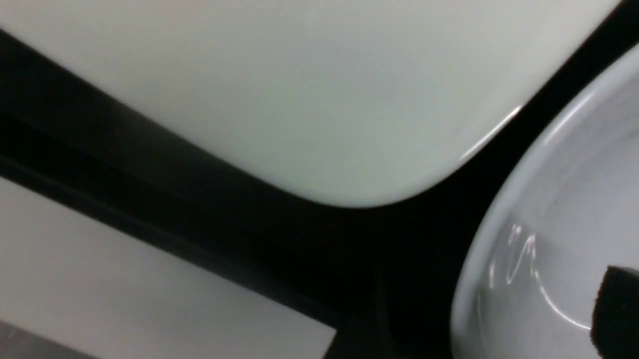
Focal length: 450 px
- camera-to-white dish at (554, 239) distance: 0.137m
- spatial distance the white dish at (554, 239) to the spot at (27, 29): 0.153m
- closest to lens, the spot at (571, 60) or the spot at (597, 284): the spot at (571, 60)
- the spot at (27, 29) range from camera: 0.109m
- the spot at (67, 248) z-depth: 0.131m
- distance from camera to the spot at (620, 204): 0.134m
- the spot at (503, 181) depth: 0.130m
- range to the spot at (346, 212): 0.132m
